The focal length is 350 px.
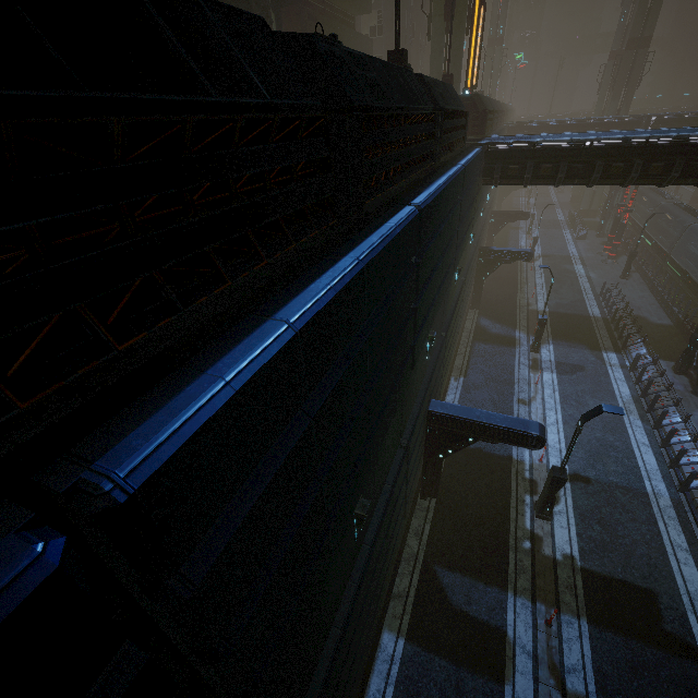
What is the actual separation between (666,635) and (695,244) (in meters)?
30.1

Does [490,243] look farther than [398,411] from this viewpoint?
Yes

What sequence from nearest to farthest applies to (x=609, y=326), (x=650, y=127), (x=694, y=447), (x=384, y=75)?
(x=384, y=75) → (x=694, y=447) → (x=609, y=326) → (x=650, y=127)

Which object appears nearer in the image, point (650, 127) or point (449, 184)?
point (449, 184)

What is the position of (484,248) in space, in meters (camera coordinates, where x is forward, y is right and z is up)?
(25.38, 9.87, 7.33)

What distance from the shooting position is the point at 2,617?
3.88ft

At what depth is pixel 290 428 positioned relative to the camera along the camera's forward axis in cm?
305

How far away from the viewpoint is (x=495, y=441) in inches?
446

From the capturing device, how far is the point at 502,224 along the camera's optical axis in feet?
115

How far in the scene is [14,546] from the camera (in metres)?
1.30

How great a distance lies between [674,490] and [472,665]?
36.0 ft

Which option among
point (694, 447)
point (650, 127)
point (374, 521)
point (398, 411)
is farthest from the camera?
point (650, 127)

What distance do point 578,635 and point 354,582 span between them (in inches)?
346

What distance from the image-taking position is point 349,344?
13.5 ft

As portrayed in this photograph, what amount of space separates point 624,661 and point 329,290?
14.0 meters

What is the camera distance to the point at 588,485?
47.5 ft

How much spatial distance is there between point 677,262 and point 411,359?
33704 millimetres

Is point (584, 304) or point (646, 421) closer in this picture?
point (646, 421)

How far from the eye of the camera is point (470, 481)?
15.0m

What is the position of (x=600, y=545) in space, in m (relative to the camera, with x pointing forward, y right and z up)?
(12.48, 8.99, -7.04)

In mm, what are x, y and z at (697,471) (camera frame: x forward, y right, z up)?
(13289, 13268, -4672)

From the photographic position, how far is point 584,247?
39.0 meters

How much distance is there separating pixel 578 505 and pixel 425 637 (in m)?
7.90
